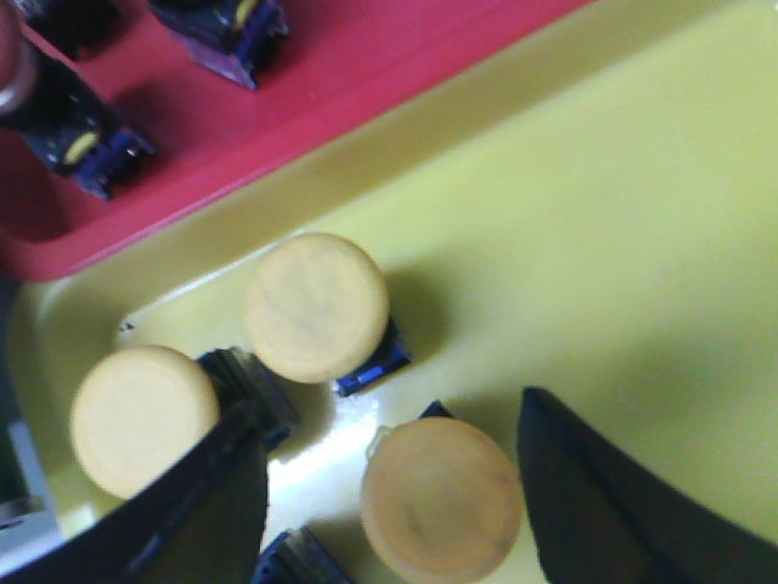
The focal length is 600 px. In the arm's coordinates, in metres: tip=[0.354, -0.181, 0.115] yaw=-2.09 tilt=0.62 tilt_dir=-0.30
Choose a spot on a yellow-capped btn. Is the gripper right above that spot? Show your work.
Yellow-capped btn: pixel (147, 404)
Spot straight below the gripper: (414, 439)
Offset right in the picture ≈ -0.069 m
Offset up in the picture ≈ 0.009 m
Picture right, in the arm's axes = (cos(yaw), sin(yaw)) = (cos(-2.09), sin(-2.09)) = (-0.496, -0.868)
Picture up, in the arm's axes = (-sin(yaw), cos(yaw)) = (0.868, -0.496)
Move = offset right × picture right + offset up × picture up = -0.069 × (-0.496, -0.868) + 0.009 × (0.868, -0.496) = (0.042, 0.055) m
Target = tip + move = (0.354, -0.181) + (0.042, 0.055) = (0.396, -0.126) m
Length of the move = √(0.042² + 0.055²) = 0.069 m
Lined up (within 0.02 m)? 0.069 ≥ 0.02, so no
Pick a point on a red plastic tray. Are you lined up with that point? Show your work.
Red plastic tray: pixel (355, 57)
Spot straight below the gripper: (414, 439)
Offset right in the picture ≈ -0.029 m
Offset up in the picture ≈ 0.150 m
Picture right, in the arm's axes = (cos(yaw), sin(yaw)) = (cos(-2.09), sin(-2.09)) = (-0.496, -0.868)
Picture up, in the arm's axes = (-sin(yaw), cos(yaw)) = (0.868, -0.496)
Move = offset right × picture right + offset up × picture up = -0.029 × (-0.496, -0.868) + 0.150 × (0.868, -0.496) = (0.145, -0.049) m
Target = tip + move = (0.354, -0.181) + (0.145, -0.049) = (0.499, -0.230) m
Length of the move = √(0.145² + (-0.049)²) = 0.153 m
Lined up (within 0.02 m)? 0.153 ≥ 0.02, so no
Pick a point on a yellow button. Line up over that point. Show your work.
Yellow button: pixel (317, 315)
Spot straight below the gripper: (414, 439)
Offset right in the picture ≈ -0.025 m
Offset up in the picture ≈ 0.031 m
Picture right, in the arm's axes = (cos(yaw), sin(yaw)) = (cos(-2.09), sin(-2.09)) = (-0.496, -0.868)
Picture up, in the arm's axes = (-sin(yaw), cos(yaw)) = (0.868, -0.496)
Move = offset right × picture right + offset up × picture up = -0.025 × (-0.496, -0.868) + 0.031 × (0.868, -0.496) = (0.039, 0.006) m
Target = tip + move = (0.354, -0.181) + (0.039, 0.006) = (0.393, -0.175) m
Length of the move = √(0.039² + 0.006²) = 0.039 m
Lined up already (within 0.02 m)? 0.039 ≥ 0.02, so no
